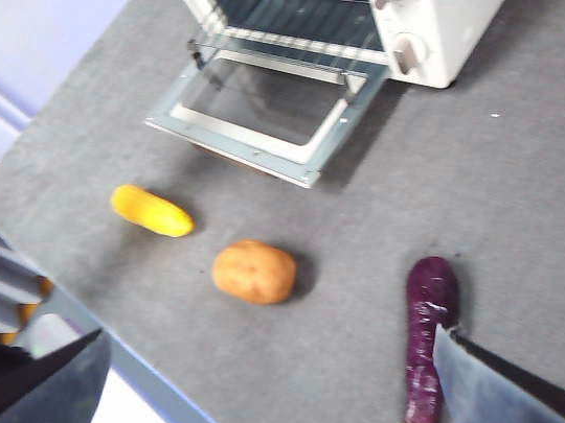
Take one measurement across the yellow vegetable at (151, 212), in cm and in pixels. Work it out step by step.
Physical size ≈ 4.0 cm
Edges: (145, 227), (159, 198)
Size in pixels = √((159 - 145)² + (227 - 198)²) = 32 px
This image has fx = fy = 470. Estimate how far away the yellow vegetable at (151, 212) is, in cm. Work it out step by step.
Distance = focal length · physical size / size in pixels = 470 · 4.0 / 32 = 58.8 cm
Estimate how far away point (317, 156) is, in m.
0.495
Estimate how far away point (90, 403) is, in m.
0.112
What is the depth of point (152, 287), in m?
0.573
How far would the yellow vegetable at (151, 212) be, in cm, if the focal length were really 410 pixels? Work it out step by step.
Distance = focal length · physical size / size in pixels = 410 · 4.0 / 32 = 51.2 cm
